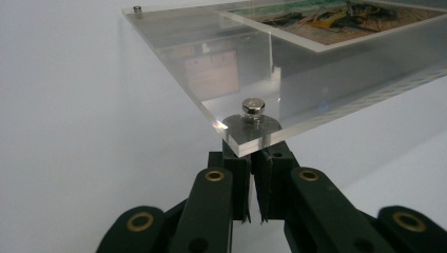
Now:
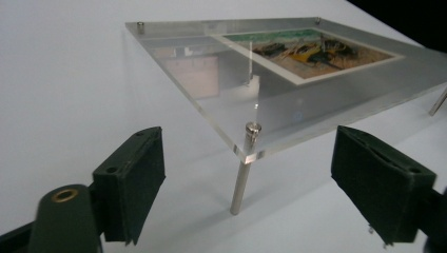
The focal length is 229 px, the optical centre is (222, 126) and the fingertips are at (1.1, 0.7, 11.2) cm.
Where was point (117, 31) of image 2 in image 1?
[114, 20]
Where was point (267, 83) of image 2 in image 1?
[278, 53]
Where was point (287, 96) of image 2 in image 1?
[309, 73]
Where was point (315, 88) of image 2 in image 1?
[344, 56]
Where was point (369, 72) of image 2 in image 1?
[415, 32]
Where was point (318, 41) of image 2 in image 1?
[344, 7]
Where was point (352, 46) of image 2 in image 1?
[388, 8]
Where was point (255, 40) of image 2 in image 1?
[266, 12]
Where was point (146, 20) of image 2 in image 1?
[144, 5]
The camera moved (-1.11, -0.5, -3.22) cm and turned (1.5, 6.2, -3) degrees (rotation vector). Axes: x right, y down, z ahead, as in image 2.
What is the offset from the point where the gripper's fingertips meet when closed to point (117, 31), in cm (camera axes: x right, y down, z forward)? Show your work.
Same point in image 1: (114, 20)
Lens distortion: small
Corrected for the turn = (114, 20) rotated by (-1.5, -6.2, 3) degrees = (90, 15)
Parallax in x = 90 - 117 = -27 px
Pixels from centre = 90 - 222 = -132 px
Depth = (focal length * move right - pixels from centre * move ahead) / parallax = (229 * (-1.11) - (-132) * (-3.22)) / (-27) = (-254.19 - 425.04) / (-27) = -679.23 / (-27) = 25.2 cm
Right of the camera = (x - centre x) * depth / focal length = (117 - 222) * 25.2 / 229 = -11.6 cm
Down from the camera = (y - centre y) * depth / focal length = (31 - 126) * 25.2 / 229 = -10.5 cm
From the fingertips = (right, down, depth) - fingertips = (-11.6, -10.5, 25.2) - (1.1, 0.7, 11.2) = (-12.7, -11.2, 14.0) cm
Between the fingers? no
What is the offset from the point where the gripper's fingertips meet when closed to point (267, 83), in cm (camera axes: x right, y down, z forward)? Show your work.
Same point in image 1: (278, 53)
Lens distortion: small
Corrected for the turn = (278, 53) rotated by (-1.5, -6.2, 3) degrees = (255, 63)
Parallax in y = 63 - 83 = -20 px
Pixels from centre = 63 - 126 = -63 px
Depth = (focal length * move down - pixels from centre * move ahead) / parallax = (229 * (-0.5) - (-63) * (-3.22)) / (-20) = (-114.5 - 202.86) / (-20) = -317.36 / (-20) = 15.9 cm
Right of the camera = (x - centre x) * depth / focal length = (267 - 222) * 15.9 / 229 = 3.1 cm
Down from the camera = (y - centre y) * depth / focal length = (83 - 126) * 15.9 / 229 = -3.0 cm
From the fingertips = (right, down, depth) - fingertips = (3.1, -3.0, 15.9) - (1.1, 0.7, 11.2) = (2.0, -3.7, 4.7) cm
Between the fingers? no
